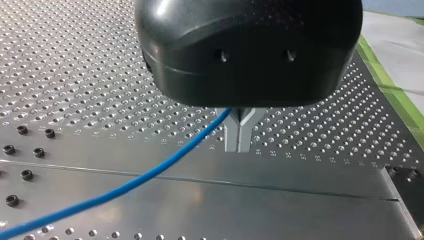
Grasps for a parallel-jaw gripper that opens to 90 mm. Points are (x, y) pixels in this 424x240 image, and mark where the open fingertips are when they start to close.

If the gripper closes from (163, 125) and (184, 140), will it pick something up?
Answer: No

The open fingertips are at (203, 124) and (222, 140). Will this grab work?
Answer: No

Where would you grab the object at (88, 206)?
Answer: [[135, 170], [152, 191]]

